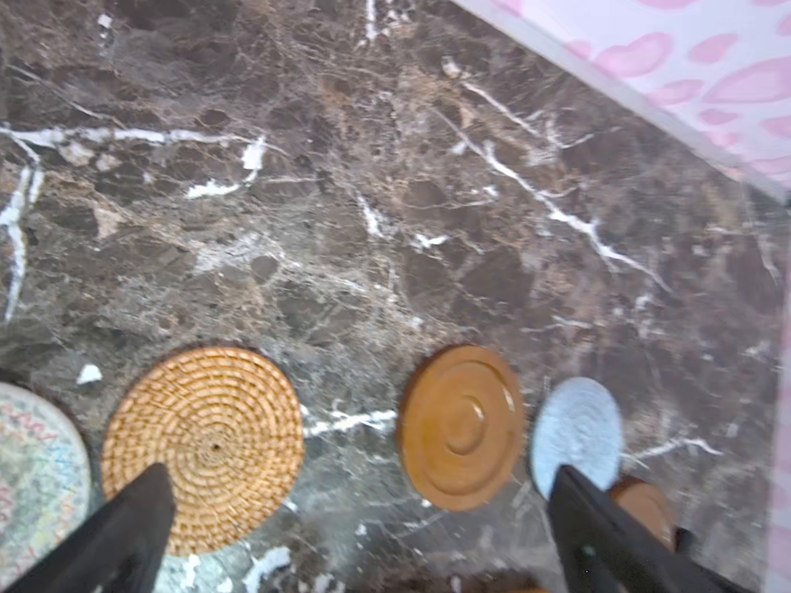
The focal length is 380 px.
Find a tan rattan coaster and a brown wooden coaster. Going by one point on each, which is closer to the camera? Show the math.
Tan rattan coaster: pixel (208, 416), depth: about 21.6 cm
Brown wooden coaster: pixel (460, 428), depth: about 28.0 cm
Compare the depths: 21.6 < 28.0
Closer: tan rattan coaster
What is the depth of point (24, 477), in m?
0.18
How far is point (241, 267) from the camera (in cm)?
22.8
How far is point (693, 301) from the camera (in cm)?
41.1
